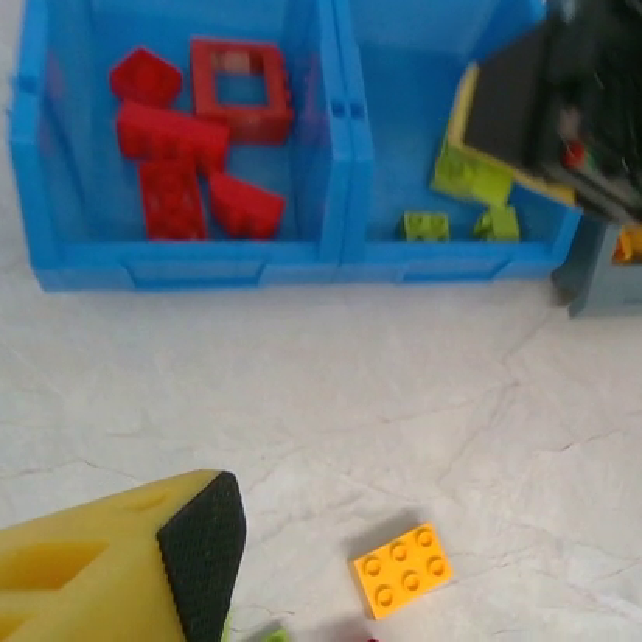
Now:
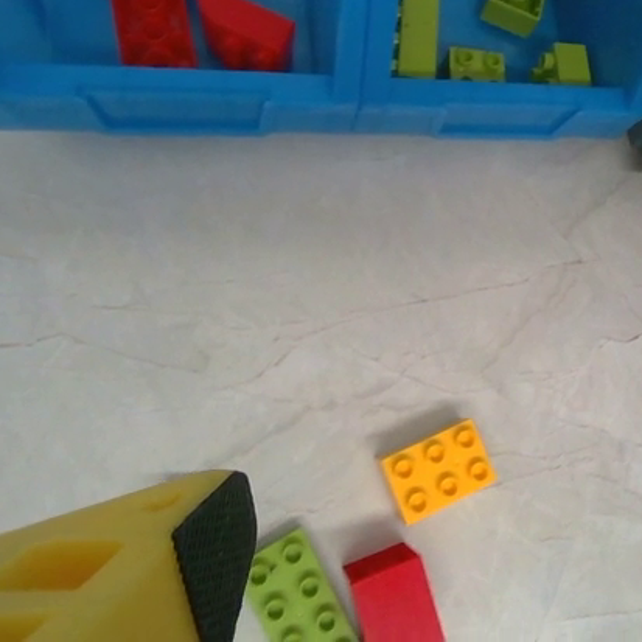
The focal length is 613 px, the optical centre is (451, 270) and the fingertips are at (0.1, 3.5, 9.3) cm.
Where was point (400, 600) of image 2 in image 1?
out of view
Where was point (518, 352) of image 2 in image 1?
[467, 463]
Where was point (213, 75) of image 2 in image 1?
[224, 245]
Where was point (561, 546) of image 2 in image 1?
[512, 637]
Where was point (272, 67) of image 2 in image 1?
[268, 235]
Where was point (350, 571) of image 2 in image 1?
out of view
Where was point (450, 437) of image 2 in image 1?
[411, 538]
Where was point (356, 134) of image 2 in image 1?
[335, 285]
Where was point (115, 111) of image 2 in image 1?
[144, 274]
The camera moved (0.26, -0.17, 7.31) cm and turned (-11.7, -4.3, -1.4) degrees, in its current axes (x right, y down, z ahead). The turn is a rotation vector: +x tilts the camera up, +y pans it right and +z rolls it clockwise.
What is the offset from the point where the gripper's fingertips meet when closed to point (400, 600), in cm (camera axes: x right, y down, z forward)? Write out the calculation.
In image 1: out of view, so can't triangulate
Estimated depth: about 25.3 cm
Right of the camera: about -2.1 cm
Down from the camera: about 13.8 cm
Offset = (right, down, depth) - fingertips = (-2.1, 13.8, 25.3) - (0.1, 3.5, 9.3) = (-2.2, 10.3, 16.0) cm
If I closed now, would that point be between the fingertips? no
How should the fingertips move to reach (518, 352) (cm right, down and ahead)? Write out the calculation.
In image 1: (467, 463)
Lens distortion: small, but the point shifts too little to triangulate reliably
Estimated depth: about 32.8 cm
Right of the camera = (x - centre x) * depth / focal length = (518 - 451) * 32.8 / 613 = 3.6 cm
Down from the camera = (y - centre y) * depth / focal length = (352 - 270) * 32.8 / 613 = 4.4 cm
Offset = (right, down, depth) - fingertips = (3.6, 4.4, 32.8) - (0.1, 3.5, 9.3) = (3.5, 0.9, 23.5) cm
If I closed now, would that point be between the fingertips? no
